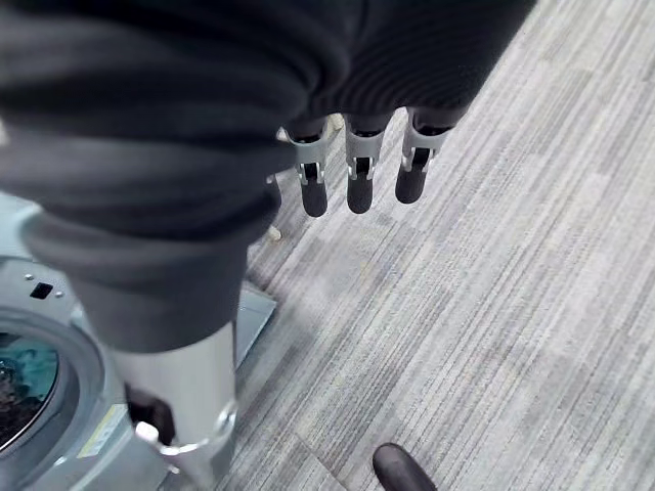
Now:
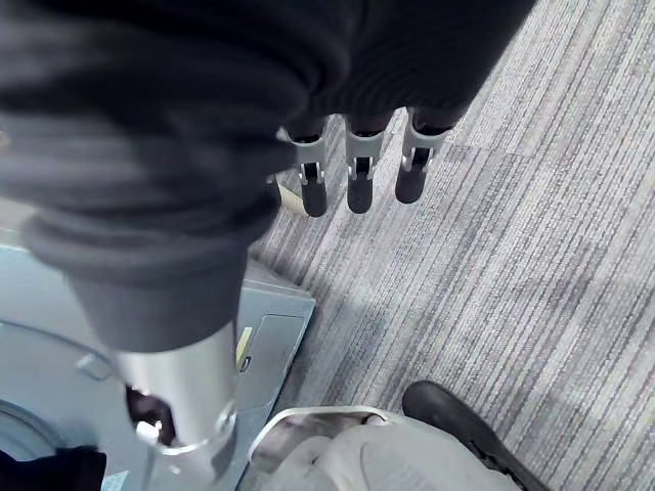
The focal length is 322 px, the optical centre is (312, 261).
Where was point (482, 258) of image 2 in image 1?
[389, 289]
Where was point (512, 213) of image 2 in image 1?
[410, 264]
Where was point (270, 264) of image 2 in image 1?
hidden
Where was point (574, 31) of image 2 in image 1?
[462, 160]
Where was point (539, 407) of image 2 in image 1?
[407, 384]
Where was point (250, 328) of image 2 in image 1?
hidden
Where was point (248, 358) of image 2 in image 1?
hidden
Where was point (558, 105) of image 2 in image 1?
[444, 203]
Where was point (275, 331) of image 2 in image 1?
[246, 320]
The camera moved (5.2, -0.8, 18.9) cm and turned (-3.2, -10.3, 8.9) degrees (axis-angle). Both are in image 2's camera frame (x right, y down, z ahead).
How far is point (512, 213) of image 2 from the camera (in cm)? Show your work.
Same point in image 1: (410, 264)
Lens distortion: small
Without the rotation = (410, 264) rotated by (3.2, 10.3, -8.9) degrees = (476, 224)
Shift in x = 476 - 512 = -36 px
Pixels from centre = 476 - 312 = 164 px
Depth = (focal length × move right - pixels from centre × move ahead) / shift = (322 × 5.2 - 164 × 18.9) / (-36) = (1674.4 - 3099.6) / (-36) = -1425.2 / (-36) = 39.6 cm
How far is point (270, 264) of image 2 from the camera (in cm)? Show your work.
Same point in image 1: hidden, so can't triangulate
Depth ≈ 59.0 cm
